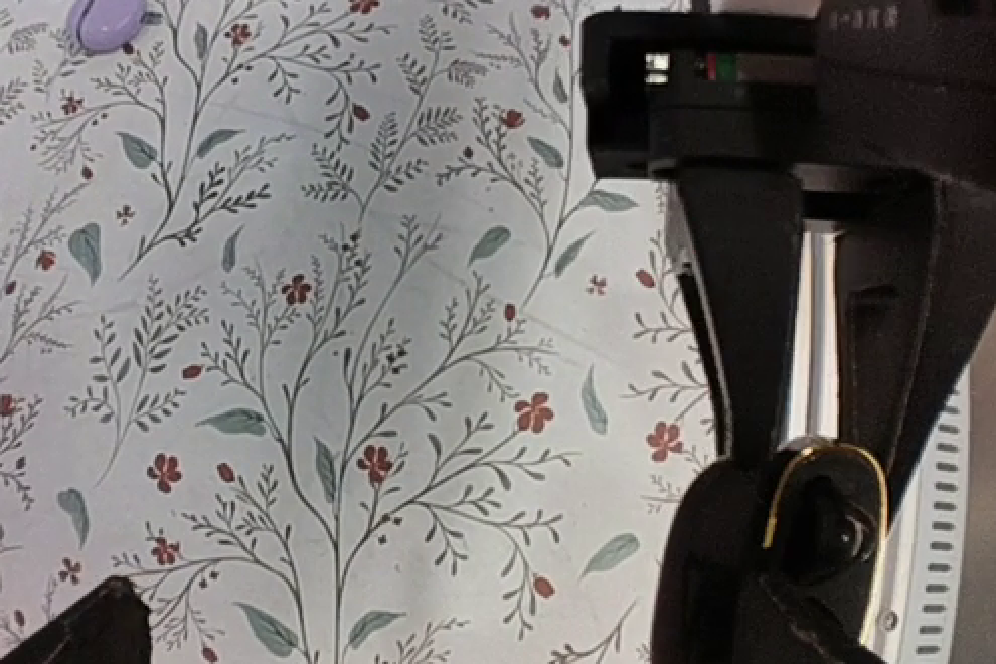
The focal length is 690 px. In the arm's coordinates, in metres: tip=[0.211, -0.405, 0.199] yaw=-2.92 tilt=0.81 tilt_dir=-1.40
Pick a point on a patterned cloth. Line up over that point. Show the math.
Patterned cloth: at (262, 314)
Spot straight below the gripper: (413, 563)
Gap right in the image ≈ -0.071 m
Gap up in the image ≈ 0.110 m
Image right, in the arm's axes = (cos(yaw), sin(yaw)) = (cos(-2.92), sin(-2.92)) = (-0.976, -0.220)
Image up, in the arm's axes = (-sin(yaw), cos(yaw)) = (0.220, -0.976)
Move = gap right × image right + gap up × image up = -0.071 × (-0.976, -0.220) + 0.110 × (0.220, -0.976) = (0.093, -0.092) m
New position = tip + move = (0.211, -0.405) + (0.093, -0.092) = (0.304, -0.497) m
Distance to move = √(0.093² + (-0.092)²) = 0.131 m
Lined up before moving (within 0.02 m)? 0.131 ≥ 0.02, so no
